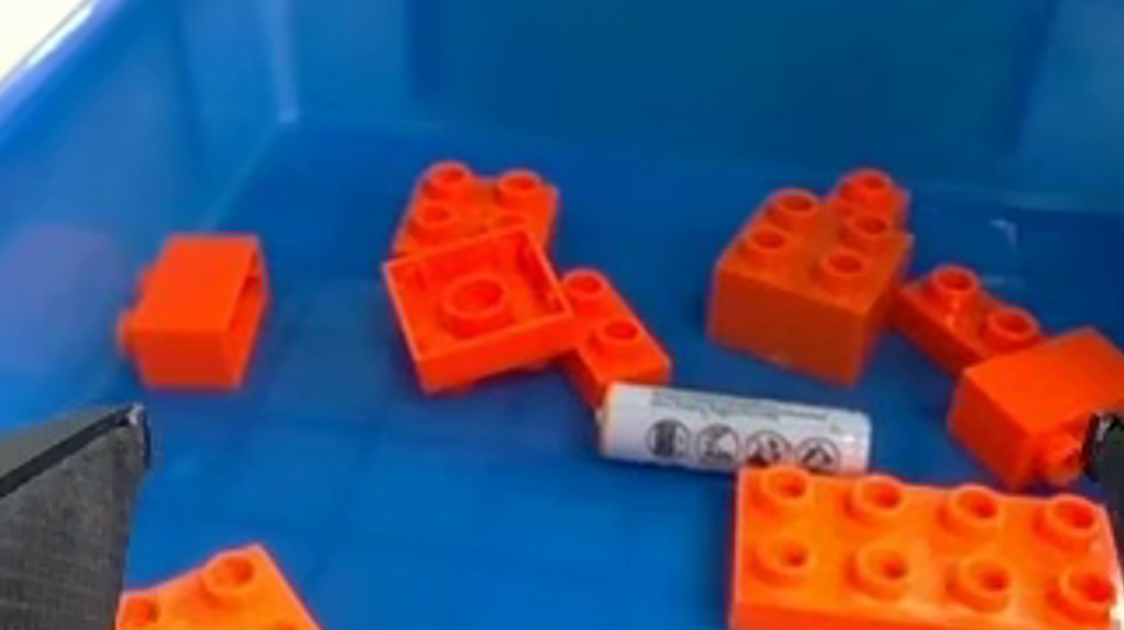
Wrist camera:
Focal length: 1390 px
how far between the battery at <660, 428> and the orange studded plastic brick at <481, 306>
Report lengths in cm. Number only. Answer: 4.8
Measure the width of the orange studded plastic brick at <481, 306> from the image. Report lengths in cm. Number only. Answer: 3.1
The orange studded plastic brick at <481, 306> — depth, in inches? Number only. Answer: 10.6
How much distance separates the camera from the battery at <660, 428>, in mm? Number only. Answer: 240
